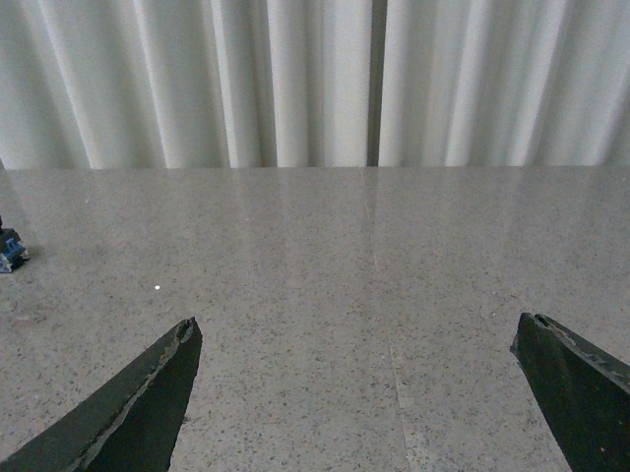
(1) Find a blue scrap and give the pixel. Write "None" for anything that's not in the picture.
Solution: (8, 249)
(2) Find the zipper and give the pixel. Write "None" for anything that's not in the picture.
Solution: None
